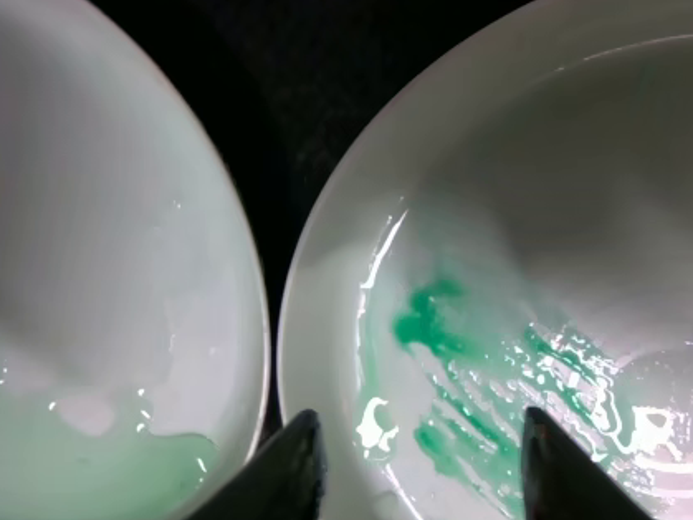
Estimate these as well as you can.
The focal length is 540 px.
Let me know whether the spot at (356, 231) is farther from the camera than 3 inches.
Yes.
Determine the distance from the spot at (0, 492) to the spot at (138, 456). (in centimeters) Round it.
Approx. 5 centimeters.
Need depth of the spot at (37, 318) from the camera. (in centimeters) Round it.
Approx. 17 centimeters.
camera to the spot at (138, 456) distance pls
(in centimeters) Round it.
Approx. 17 centimeters.
